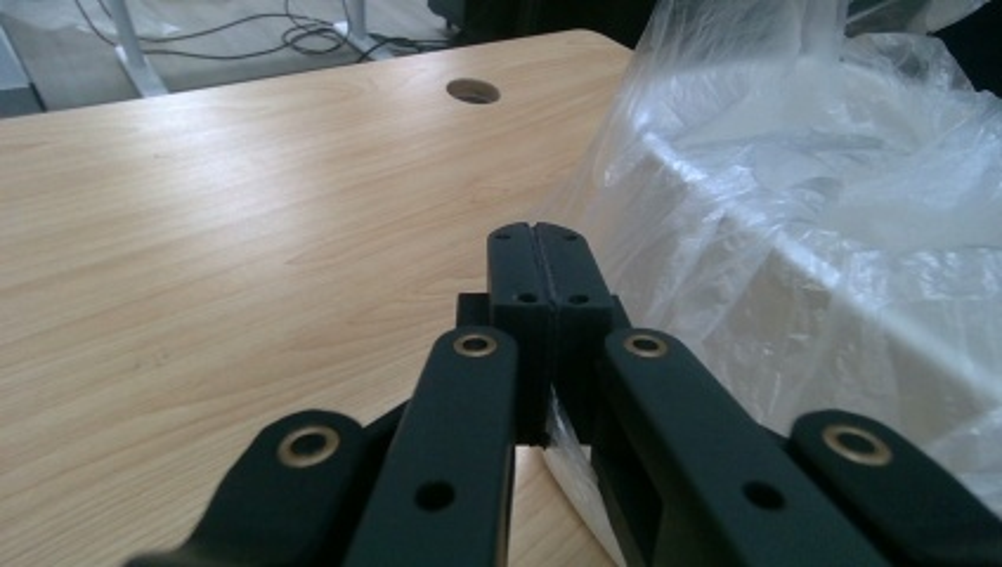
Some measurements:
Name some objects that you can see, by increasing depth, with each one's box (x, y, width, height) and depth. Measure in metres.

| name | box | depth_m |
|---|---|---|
| black cable | [357, 33, 94, 31] | 1.919 |
| black cable | [73, 0, 270, 61] | 1.938 |

